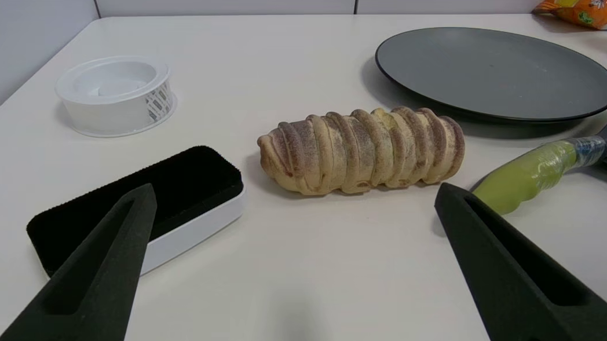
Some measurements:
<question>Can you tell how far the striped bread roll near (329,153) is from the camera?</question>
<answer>~24.5 centimetres</answer>
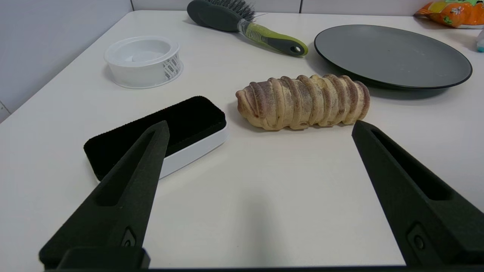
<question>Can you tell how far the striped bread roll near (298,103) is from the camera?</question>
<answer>~24.8 centimetres</answer>
